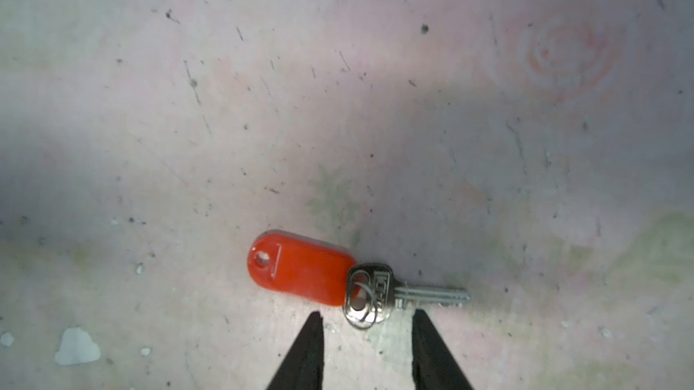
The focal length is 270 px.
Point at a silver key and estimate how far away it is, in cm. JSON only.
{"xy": [377, 291], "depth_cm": 11.6}
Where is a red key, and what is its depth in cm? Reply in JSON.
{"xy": [295, 266], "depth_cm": 11.4}
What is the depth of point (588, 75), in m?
0.109
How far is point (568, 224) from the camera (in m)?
0.115
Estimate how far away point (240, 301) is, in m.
0.119
